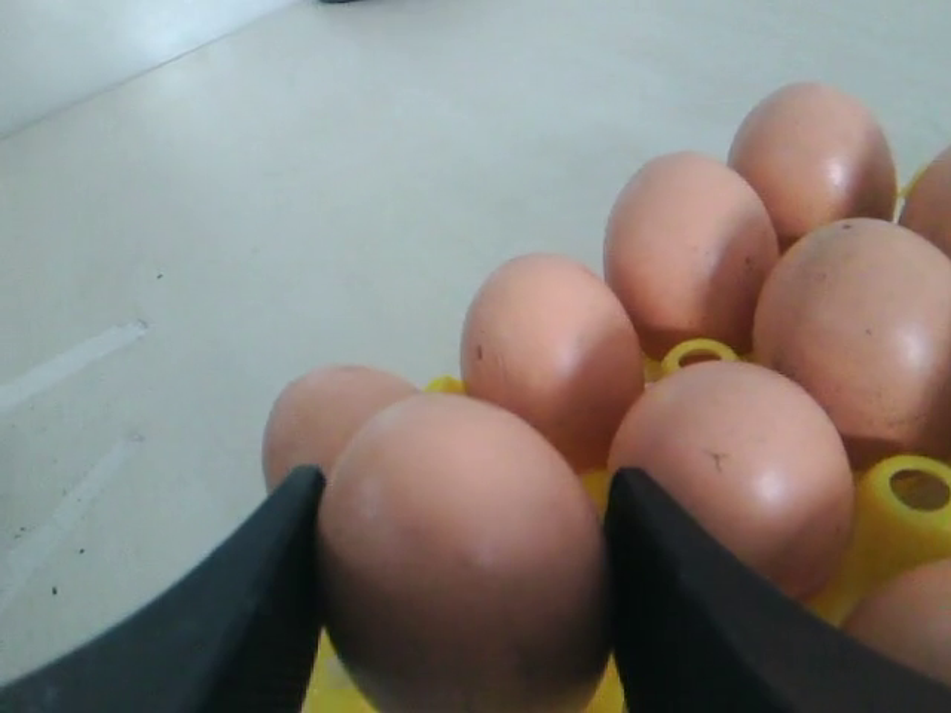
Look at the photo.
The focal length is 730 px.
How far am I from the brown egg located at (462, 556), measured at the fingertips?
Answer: about 32 millimeters
